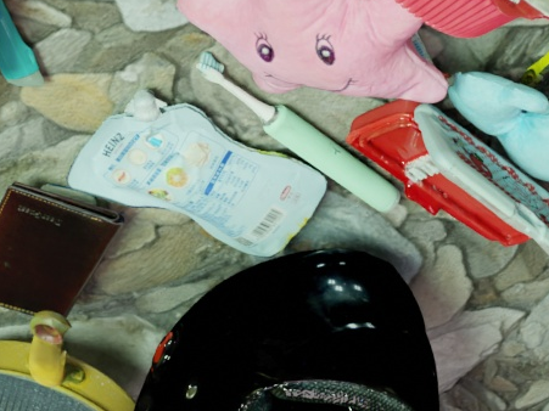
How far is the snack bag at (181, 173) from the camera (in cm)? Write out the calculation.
Opposite edges: (94, 132), (312, 214)
True size across the line of sight ~ 18.8 cm
Size in the image = sqrt((312 - 94)**2 + (214 - 132)**2) = 233 px
Focal length ~ 1120 px
Depth = focal length * true size / size in the image = 1120 * 18.8 / 233 = 90.4 cm
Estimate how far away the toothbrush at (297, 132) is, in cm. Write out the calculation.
Opposite edges: (197, 62), (396, 207)
True size across the line of sight ~ 19.7 cm
Size in the image = sqrt((396 - 197)**2 + (207 - 62)**2) = 246 px
Depth = focal length * true size / size in the image = 1120 * 19.7 / 246 = 89.7 cm
